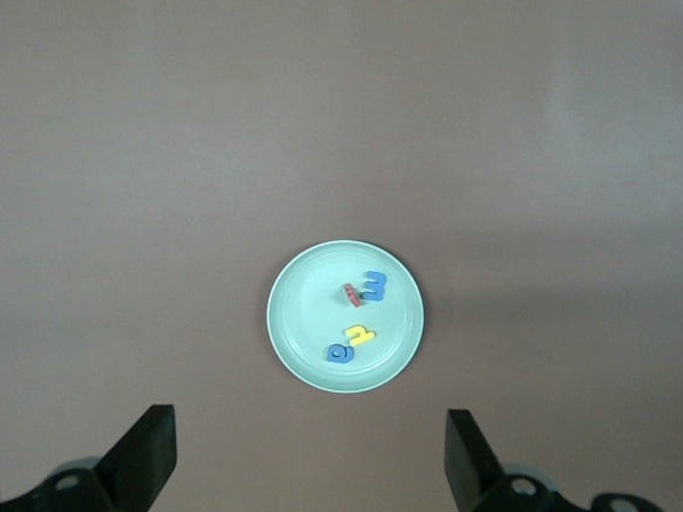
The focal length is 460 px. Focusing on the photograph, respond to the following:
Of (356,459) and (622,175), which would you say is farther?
(356,459)

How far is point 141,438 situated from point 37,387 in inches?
25.27

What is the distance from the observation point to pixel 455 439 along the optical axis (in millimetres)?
137

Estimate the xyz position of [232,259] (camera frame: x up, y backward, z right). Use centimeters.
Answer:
(-0.5, -60.6, -14.4)

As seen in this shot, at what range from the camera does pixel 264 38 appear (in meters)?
0.574

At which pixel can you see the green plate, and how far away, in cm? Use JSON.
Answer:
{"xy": [302, 323], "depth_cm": 61.0}

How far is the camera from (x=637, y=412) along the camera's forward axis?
61.5 cm

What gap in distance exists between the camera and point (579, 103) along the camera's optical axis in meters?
0.573

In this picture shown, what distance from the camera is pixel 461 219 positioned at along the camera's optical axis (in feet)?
1.945

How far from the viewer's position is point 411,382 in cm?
61.8

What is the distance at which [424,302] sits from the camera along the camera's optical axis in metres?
0.606

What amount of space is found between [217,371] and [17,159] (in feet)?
1.264

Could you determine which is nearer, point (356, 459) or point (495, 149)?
point (495, 149)

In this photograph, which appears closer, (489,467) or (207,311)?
(489,467)

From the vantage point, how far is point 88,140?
593 millimetres

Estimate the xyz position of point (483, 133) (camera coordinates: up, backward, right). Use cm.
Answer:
(15.6, -58.0, 18.0)

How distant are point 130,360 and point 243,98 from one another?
15.07 inches

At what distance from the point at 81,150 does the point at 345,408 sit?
49.0cm
